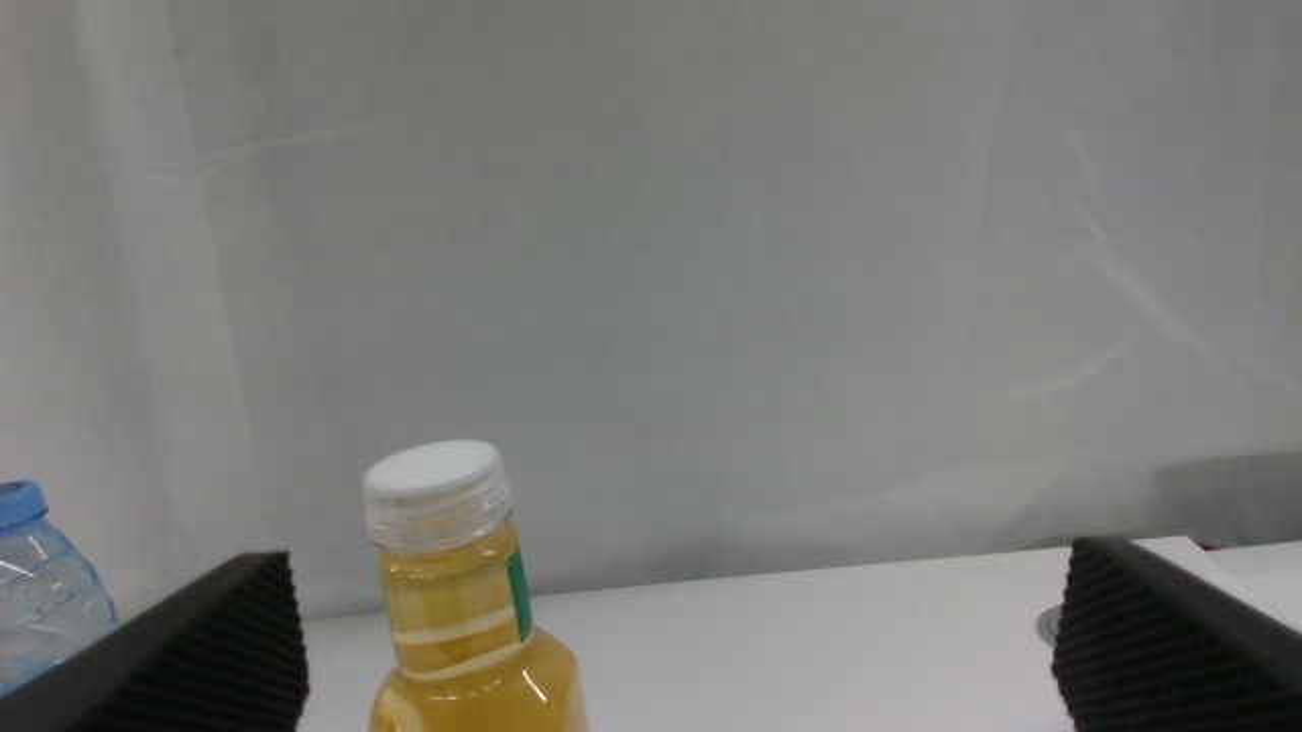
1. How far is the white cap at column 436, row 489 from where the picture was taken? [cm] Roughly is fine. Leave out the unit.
24
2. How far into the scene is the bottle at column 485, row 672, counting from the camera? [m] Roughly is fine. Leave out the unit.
0.25
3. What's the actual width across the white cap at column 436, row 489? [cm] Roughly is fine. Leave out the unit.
4
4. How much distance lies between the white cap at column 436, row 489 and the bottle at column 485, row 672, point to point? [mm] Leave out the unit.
53
